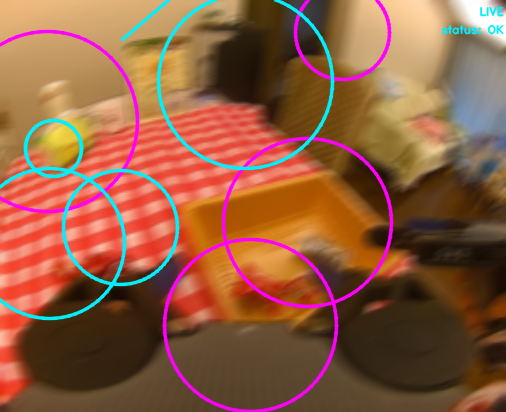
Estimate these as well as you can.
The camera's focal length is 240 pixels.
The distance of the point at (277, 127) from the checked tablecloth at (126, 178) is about 874 millimeters.
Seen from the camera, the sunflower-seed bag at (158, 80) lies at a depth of 624 millimeters.
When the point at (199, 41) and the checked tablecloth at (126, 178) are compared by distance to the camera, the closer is the checked tablecloth at (126, 178).
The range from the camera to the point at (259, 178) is 500 millimeters.
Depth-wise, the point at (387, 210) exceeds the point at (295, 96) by 678 millimeters.
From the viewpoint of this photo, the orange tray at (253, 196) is 369 millimeters away.
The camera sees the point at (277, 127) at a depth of 1156 millimeters.
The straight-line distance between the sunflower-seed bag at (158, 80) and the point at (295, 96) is 644 millimeters.
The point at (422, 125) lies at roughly 2147 millimeters from the camera.
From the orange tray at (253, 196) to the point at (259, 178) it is 138 millimeters.
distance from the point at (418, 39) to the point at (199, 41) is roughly 2900 millimeters
